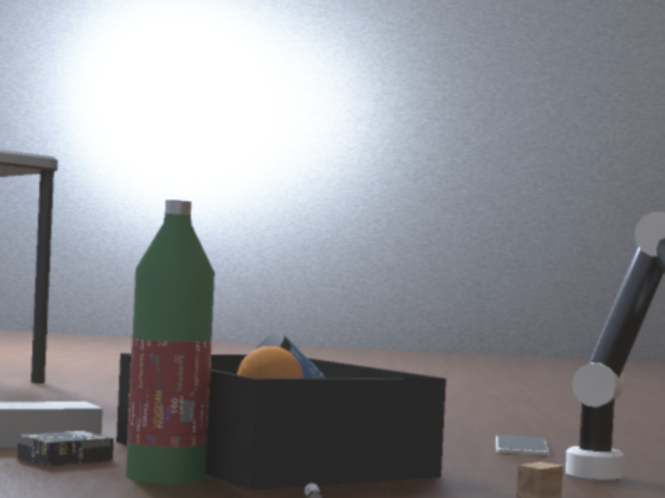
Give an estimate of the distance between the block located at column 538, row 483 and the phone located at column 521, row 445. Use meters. 0.43m
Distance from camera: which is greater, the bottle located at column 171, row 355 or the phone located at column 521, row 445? the phone
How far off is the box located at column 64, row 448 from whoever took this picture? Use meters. 1.33m
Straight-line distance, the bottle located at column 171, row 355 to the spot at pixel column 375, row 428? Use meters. 0.25m
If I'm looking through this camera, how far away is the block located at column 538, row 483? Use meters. 1.19m
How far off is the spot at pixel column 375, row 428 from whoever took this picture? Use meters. 1.30m
